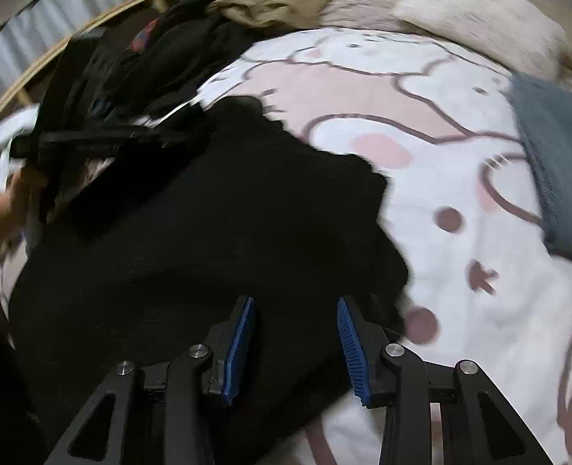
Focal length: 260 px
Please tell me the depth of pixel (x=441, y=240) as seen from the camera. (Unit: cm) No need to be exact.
Roughly 17 centimetres.

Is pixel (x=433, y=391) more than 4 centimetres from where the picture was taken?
Yes.

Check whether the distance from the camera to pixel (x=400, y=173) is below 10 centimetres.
No.

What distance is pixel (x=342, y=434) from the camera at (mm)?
Roughly 112 millimetres.

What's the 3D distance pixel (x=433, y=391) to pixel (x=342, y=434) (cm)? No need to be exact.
Roughly 9 centimetres.

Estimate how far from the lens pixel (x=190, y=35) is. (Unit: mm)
Roughly 418 millimetres.

